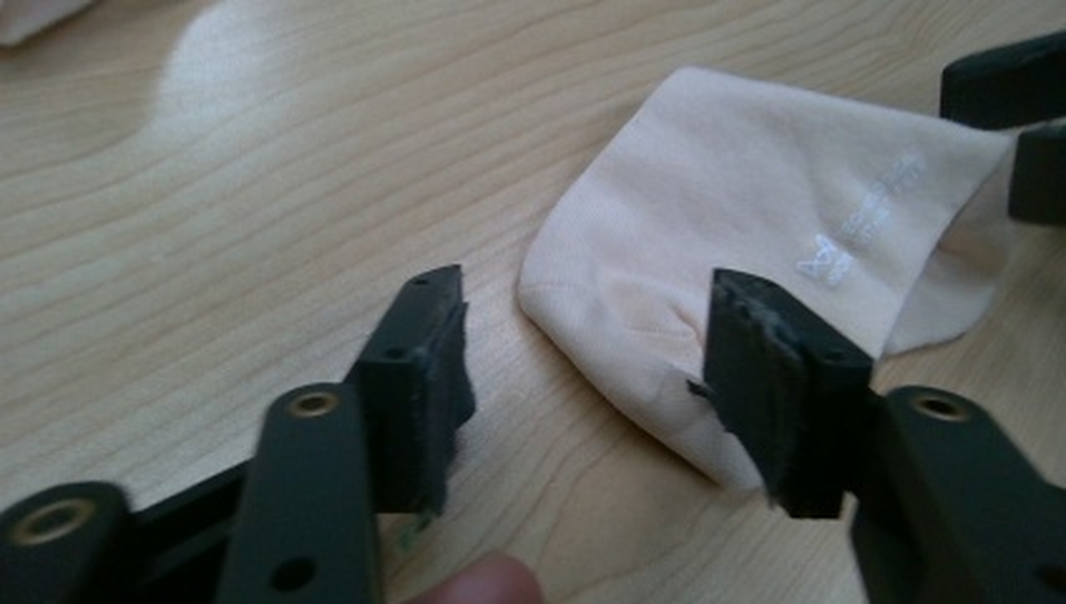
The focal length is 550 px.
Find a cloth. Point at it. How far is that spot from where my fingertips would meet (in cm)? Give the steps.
Where the fingertips would meet: pixel (579, 338), depth ≈ 11.4 cm
Cloth: pixel (828, 195), depth ≈ 14.7 cm
Forward = object depth − fingertip depth = 14.7 − 11.4 = 3.3 cm
Right of the fingertips ≈ 7.0 cm
Down from the fingertips ≈ -3.6 cm
Total distance = √(forward² + right² + down²) = √(3.3² + 7.0² + (-3.6)²) = 8.5 cm
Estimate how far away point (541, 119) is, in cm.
15.8
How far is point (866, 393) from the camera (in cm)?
6.6
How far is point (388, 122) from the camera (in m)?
0.143
